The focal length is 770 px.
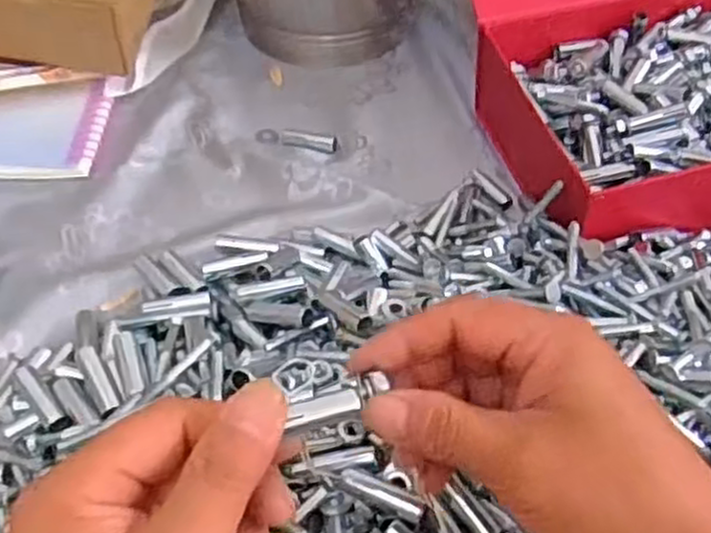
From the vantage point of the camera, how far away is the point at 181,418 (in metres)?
0.27

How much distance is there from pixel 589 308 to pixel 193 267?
0.789 ft

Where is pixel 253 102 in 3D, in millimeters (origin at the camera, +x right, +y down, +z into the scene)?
(-75, -127, 611)

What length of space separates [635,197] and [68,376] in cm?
34.1

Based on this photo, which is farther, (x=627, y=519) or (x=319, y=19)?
(x=319, y=19)

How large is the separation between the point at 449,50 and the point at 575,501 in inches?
19.00

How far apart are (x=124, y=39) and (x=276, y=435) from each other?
40.6 centimetres

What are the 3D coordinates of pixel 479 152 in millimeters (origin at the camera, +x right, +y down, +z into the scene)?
(94, -85, 561)

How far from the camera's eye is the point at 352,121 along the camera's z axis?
594 mm

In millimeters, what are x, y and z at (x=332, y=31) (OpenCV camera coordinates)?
(-15, -191, 628)

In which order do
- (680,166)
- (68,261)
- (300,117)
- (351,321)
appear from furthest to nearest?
1. (300,117)
2. (68,261)
3. (680,166)
4. (351,321)

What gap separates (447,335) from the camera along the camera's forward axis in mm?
285

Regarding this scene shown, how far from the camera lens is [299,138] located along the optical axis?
579mm

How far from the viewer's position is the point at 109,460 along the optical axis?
0.26 m

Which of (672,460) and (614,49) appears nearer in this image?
(672,460)

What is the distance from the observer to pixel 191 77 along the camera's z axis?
2.084 ft

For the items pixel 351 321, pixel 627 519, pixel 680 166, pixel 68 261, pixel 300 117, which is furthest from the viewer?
pixel 300 117

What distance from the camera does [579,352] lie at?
10.47 inches

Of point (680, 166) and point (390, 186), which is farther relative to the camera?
point (390, 186)

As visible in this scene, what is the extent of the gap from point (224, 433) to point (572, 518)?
0.380 feet

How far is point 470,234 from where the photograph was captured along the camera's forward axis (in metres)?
0.50

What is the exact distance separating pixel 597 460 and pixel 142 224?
0.38m

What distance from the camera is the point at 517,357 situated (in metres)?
0.27
